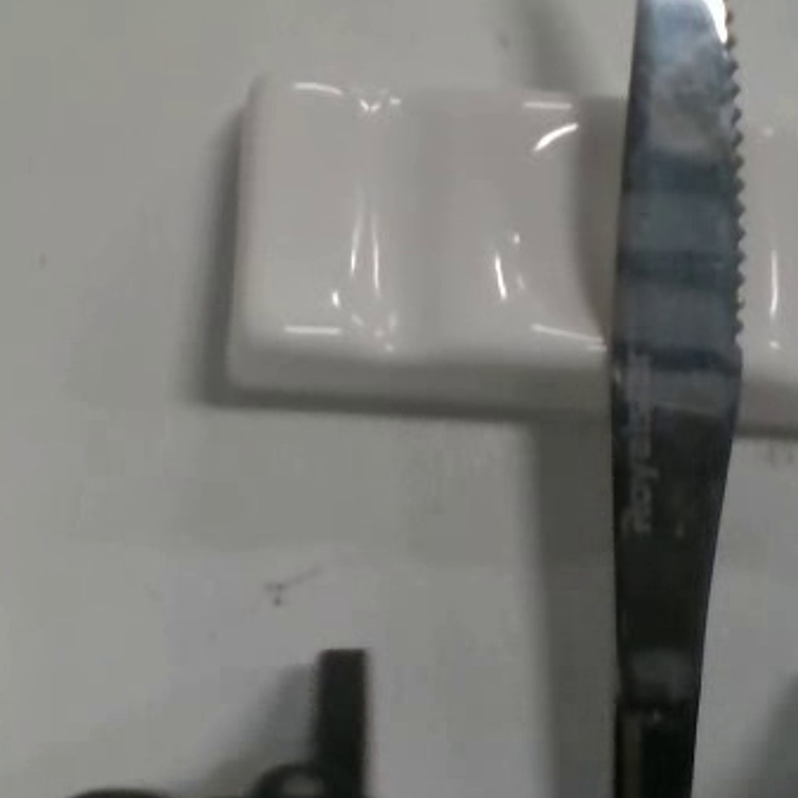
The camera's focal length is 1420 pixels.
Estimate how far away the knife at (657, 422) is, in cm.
18.5
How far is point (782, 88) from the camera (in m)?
0.207
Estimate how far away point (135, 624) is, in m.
0.191
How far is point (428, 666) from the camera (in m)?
0.193
